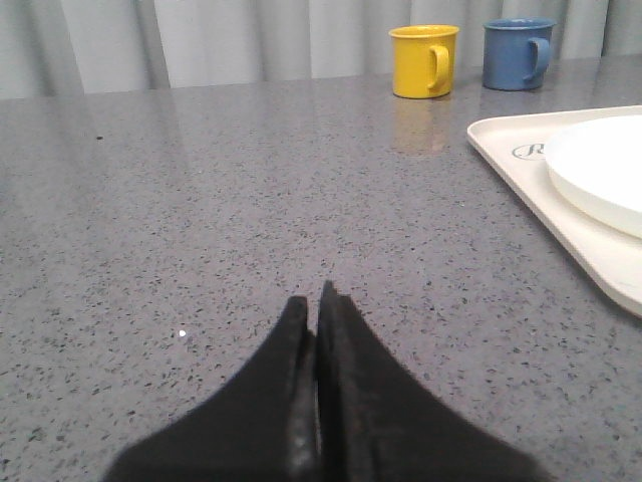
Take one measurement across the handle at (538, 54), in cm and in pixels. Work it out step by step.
Real size ~ 3.9 cm
Edges: (536, 76), (541, 39)
Size in the image = sqrt((541 - 536)**2 + (76 - 39)**2) = 37 px
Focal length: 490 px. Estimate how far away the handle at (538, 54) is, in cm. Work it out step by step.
Depth = focal length * real size / size in the image = 490 * 3.9 / 37 = 51.6 cm
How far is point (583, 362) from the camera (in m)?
0.193
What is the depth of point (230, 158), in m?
0.429
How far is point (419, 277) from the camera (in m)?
0.250
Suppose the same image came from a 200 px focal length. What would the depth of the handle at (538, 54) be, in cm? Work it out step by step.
Depth = focal length * real size / size in the image = 200 * 3.9 / 37 = 21.1 cm
